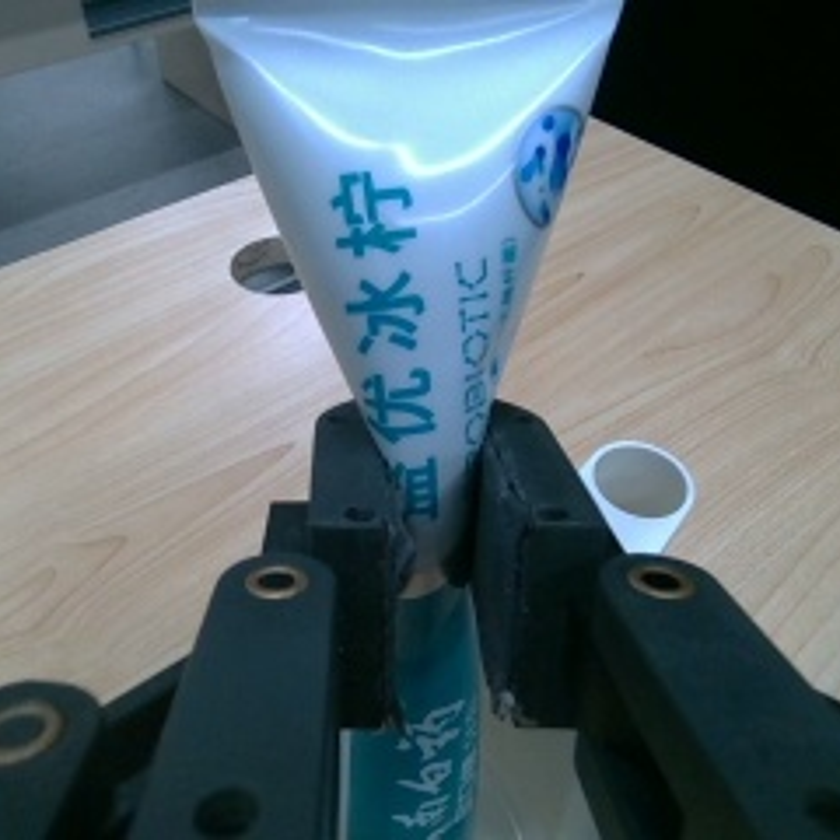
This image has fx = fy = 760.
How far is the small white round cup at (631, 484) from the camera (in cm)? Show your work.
Real size ≈ 2.4 cm
Opposite edges: (598, 451), (677, 530)
Size in pixels = √((677 - 598)² + (530 - 451)²) = 112 px
Distance from the camera = focal length × real size / size in pixels = 760 × 2.4 / 112 = 16.3 cm
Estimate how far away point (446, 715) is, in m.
0.107
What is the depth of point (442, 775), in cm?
11.2
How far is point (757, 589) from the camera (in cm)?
25.3
